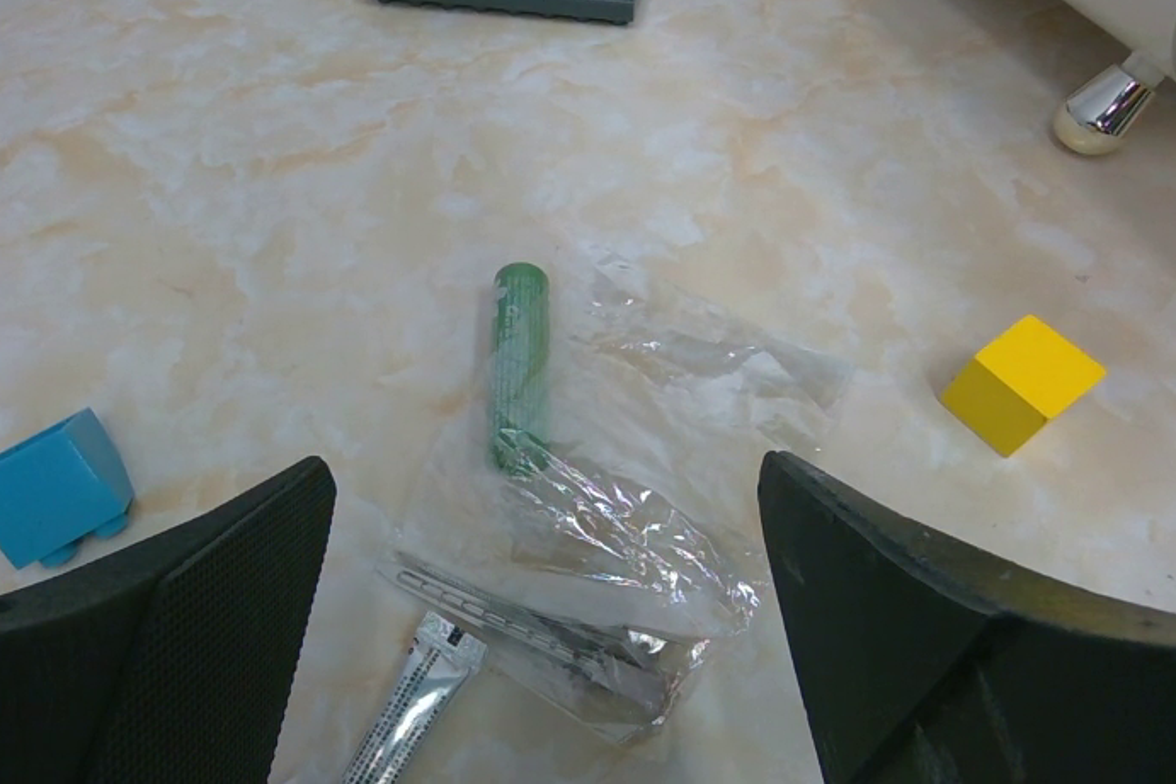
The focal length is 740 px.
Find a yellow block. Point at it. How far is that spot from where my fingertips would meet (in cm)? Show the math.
Where the fingertips would meet: at (544, 471), depth ≈ 14.9 cm
Yellow block: at (1030, 374), depth ≈ 19.8 cm
Ahead = object depth - fingertip depth = 19.8 - 14.9 = 4.9 cm
Right of the fingertips ≈ 13.2 cm
Down from the fingertips ≈ -2.0 cm
Distance = sqrt(ahead^2 + right^2 + down^2) = sqrt(4.9^2 + 13.2^2 + (-2.0)^2) = 14.2 cm
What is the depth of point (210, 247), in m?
0.27
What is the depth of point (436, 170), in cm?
28.6
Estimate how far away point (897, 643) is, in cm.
9.1
